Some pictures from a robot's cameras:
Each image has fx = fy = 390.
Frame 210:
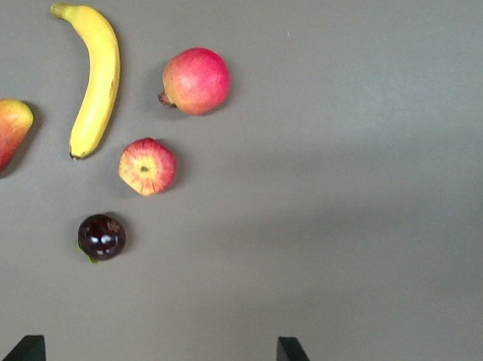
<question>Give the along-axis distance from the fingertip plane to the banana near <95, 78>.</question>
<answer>32.2 centimeters.</answer>
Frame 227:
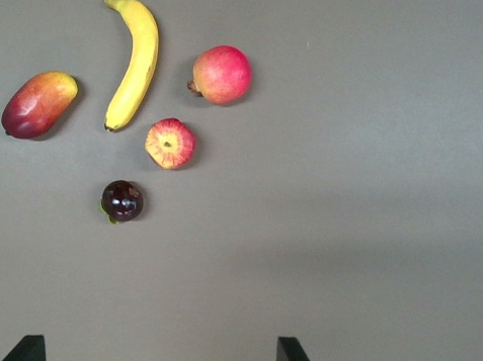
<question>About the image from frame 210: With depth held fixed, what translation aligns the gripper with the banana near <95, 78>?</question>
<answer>Left: 9.8 centimeters, up: 19.1 centimeters.</answer>
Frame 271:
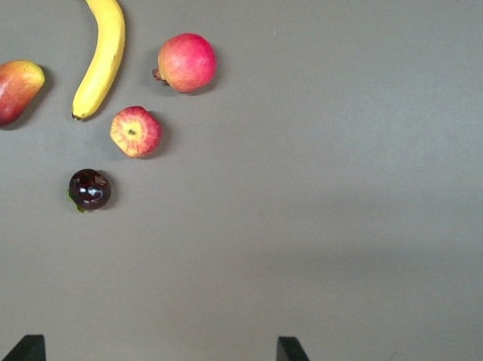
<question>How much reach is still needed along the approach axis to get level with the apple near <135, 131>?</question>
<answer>37.6 centimeters.</answer>
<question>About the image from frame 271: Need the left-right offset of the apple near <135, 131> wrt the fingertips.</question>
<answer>Left: 5.8 centimeters.</answer>
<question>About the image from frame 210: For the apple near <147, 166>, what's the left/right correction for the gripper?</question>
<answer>Left: 3.5 centimeters.</answer>
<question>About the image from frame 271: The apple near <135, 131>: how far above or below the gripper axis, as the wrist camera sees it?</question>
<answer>Up: 13.3 centimeters.</answer>
